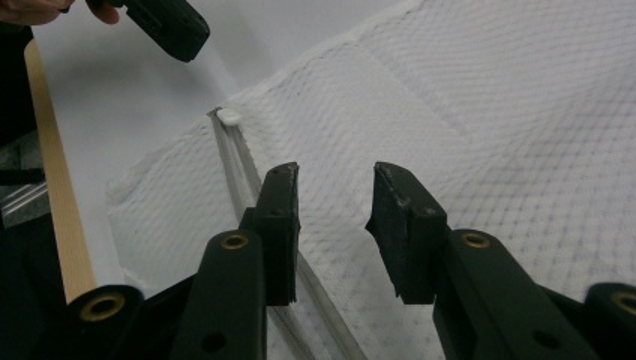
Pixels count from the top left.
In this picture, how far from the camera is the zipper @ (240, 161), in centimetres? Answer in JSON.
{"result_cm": 18.8}
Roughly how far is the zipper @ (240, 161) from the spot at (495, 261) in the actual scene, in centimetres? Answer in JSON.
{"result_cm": 15.0}
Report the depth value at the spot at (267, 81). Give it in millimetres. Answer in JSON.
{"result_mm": 220}
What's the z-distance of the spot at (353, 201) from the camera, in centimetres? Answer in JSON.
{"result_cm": 15.9}
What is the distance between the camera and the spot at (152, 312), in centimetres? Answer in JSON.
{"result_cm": 6.4}
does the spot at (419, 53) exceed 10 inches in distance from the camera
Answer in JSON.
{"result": false}
